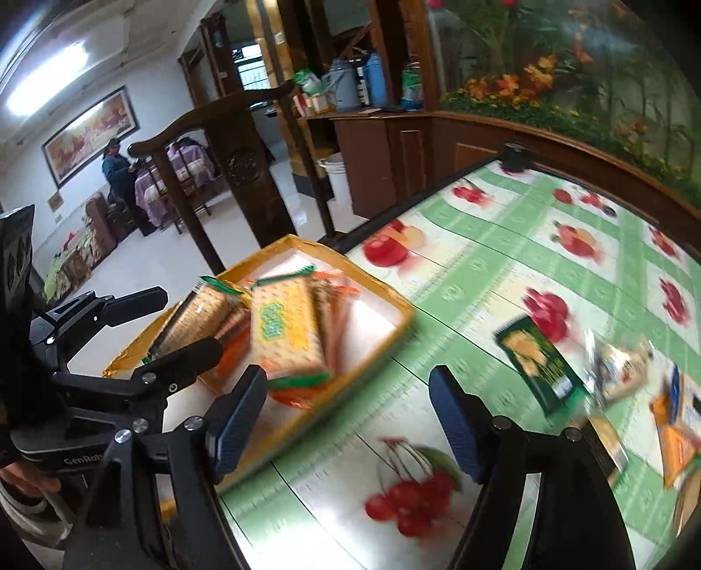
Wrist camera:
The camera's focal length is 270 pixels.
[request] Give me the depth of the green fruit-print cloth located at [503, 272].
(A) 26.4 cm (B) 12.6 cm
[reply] A
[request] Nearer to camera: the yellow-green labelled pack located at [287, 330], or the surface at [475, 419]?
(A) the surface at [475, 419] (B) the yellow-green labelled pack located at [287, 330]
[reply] A
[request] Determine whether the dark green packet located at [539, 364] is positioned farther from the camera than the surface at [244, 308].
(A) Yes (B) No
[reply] B
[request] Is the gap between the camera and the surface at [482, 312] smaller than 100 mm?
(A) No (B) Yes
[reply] A
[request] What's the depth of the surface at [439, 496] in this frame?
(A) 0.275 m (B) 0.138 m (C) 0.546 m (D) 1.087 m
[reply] B
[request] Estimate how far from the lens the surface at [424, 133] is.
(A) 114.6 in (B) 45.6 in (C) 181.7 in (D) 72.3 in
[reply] B
